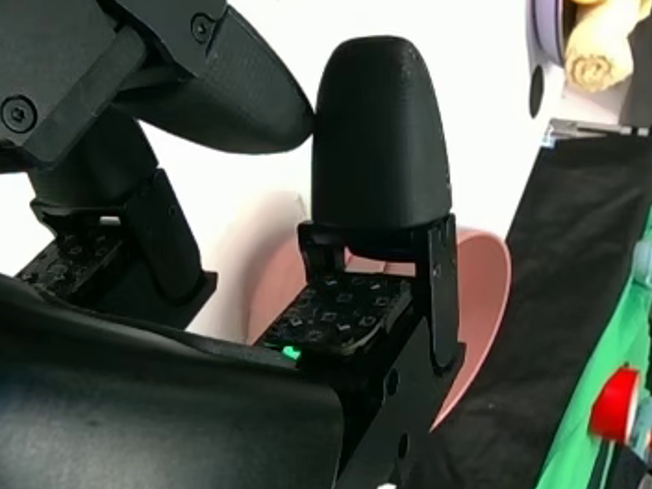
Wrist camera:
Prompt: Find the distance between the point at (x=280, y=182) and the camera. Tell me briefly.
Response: About 39.5 cm from the camera.

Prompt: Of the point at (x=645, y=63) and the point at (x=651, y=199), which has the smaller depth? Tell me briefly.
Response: The closer one is the point at (x=651, y=199).

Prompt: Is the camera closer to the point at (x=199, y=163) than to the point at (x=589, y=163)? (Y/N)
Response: Y

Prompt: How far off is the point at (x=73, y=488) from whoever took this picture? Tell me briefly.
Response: The point at (x=73, y=488) sits about 6.6 cm away.

